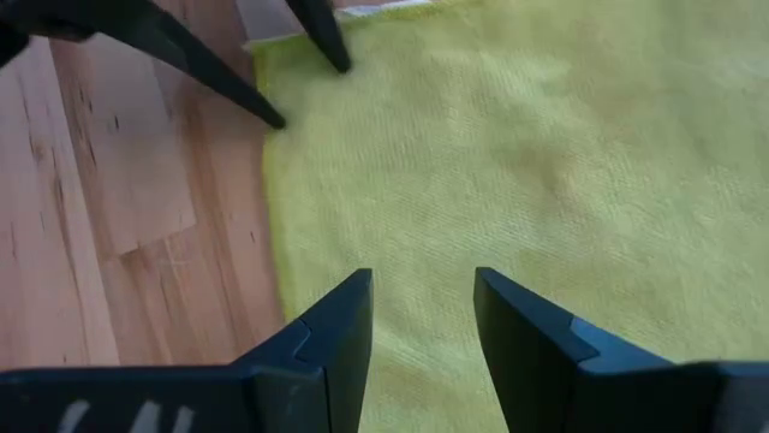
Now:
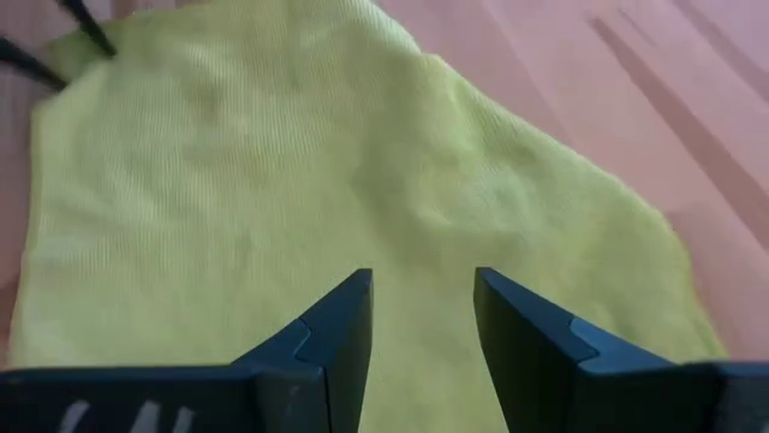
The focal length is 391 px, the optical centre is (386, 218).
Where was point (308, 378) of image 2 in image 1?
on the gripper
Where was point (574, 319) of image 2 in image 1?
on the gripper
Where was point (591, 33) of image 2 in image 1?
out of view
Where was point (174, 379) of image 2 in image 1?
on the gripper
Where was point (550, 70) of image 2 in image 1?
out of view
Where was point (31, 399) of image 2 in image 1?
on the gripper
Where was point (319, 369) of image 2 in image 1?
on the gripper
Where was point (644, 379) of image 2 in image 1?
on the gripper
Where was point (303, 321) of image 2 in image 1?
on the gripper
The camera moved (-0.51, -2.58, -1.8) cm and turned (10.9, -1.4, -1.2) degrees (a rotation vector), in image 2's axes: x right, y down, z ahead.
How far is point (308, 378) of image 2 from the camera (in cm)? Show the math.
In image 1: it moves with the camera, so can't triangulate
Estimated depth ~ 4.8 cm
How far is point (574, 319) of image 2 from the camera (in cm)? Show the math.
In image 1: it moves with the camera, so can't triangulate
Estimated depth ~ 7.4 cm
